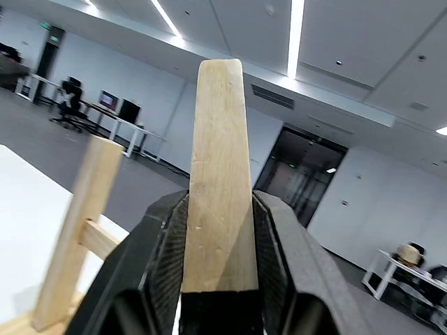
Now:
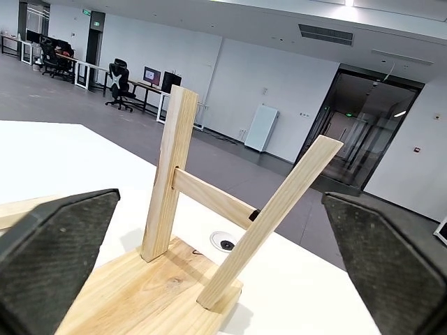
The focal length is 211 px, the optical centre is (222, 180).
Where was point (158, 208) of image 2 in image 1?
[58, 266]
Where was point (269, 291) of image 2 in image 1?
out of view
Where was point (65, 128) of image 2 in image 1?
out of view
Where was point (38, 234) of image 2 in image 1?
on the gripper
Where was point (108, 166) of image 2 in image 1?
[22, 200]
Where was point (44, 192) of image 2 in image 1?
out of view
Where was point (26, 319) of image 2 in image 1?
on the gripper
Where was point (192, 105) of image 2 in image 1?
[116, 160]
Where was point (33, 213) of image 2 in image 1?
on the gripper
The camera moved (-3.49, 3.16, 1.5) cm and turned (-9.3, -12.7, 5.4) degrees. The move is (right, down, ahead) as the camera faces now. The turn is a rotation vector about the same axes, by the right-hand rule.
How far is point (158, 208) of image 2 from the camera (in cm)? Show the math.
Match in image 1: (58, 266)
Lens distortion: small
With the camera's turn undone = (58, 266) rotated by (9.3, 12.7, -5.4) degrees = (134, 231)
Parallax in x = 134 − 158 = -24 px
Pixels from centre = 134 − 222 = -88 px
Depth = (focal length × move right − pixels from centre × move ahead) ÷ parallax = (211 × (-3.49) − (-88) × 1.5) ÷ (-24) = (-736.39 − (-132)) ÷ (-24) = -604.39 ÷ (-24) = 25.2 cm
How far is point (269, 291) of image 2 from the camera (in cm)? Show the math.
Match in image 1: out of view, so can't triangulate
Depth by eye ≈ 31.6 cm
